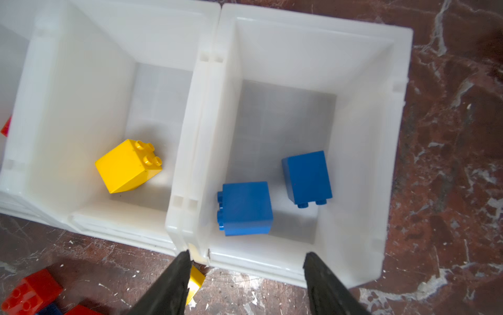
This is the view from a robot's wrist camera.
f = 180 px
> What is the camera-frame offset (left/right, up/down, forward/back) of the yellow brick at pixel (130, 164) relative to the blue lego at pixel (304, 168)?
1: left: 156 mm, then up: 3 mm, then forward: 10 mm 2: right: 156 mm, then up: 3 mm, then forward: 10 mm
1
> right or left: where does the blue lego at pixel (304, 168) have to go to get to the red lego at pixel (37, 290)?
1: left 2: right
1
> Up or down in the image: which way must the red lego at pixel (37, 290) move to reach the yellow brick at pixel (130, 164)?
1: down 2: up
2
